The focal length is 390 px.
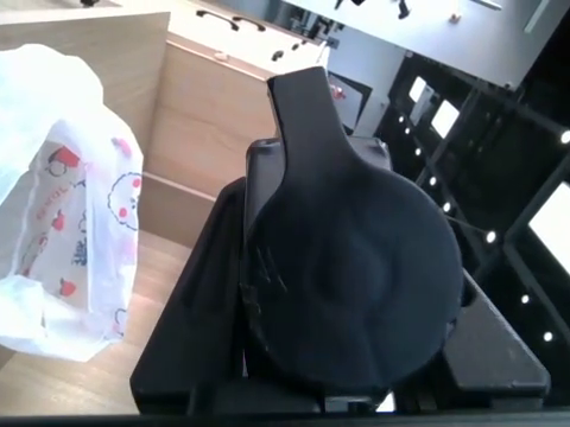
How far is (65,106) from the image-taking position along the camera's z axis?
0.330 metres

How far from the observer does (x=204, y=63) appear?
2.380 ft

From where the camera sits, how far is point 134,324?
0.668 metres

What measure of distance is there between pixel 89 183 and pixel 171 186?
353 mm

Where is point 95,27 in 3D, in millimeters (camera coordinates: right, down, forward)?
(-226, -222, 454)

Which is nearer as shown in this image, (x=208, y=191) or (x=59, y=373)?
(x=59, y=373)

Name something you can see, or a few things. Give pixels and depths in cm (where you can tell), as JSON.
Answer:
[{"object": "black pouch", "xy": [347, 273]}, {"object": "bag", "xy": [26, 261], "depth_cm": 49.5}]

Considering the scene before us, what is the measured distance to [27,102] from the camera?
32.3 cm

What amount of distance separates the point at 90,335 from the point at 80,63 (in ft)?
1.101

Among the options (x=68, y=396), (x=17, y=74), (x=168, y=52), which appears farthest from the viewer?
(x=168, y=52)

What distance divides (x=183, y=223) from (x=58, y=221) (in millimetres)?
355

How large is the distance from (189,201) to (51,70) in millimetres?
495

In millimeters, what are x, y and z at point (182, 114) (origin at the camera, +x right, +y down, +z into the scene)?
(-205, -198, 769)

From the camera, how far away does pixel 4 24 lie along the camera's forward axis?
324 mm

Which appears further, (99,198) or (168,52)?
(168,52)

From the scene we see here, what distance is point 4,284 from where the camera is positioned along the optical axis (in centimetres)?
43.0

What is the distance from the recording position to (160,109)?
0.767 meters

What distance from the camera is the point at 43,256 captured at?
0.506 metres
